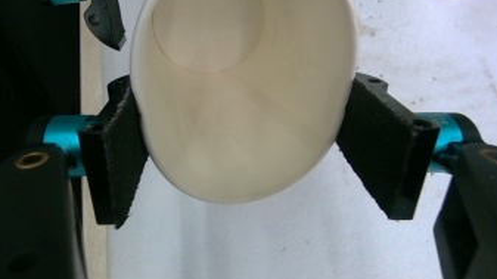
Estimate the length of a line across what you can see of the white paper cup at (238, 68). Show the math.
Real size ≈ 6.7 cm
Opposite edges: (131, 68), (353, 68)
Apparent size = 353 − 131 = 222 px
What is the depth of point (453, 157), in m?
0.074
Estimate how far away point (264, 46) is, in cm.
13.8
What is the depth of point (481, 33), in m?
0.228
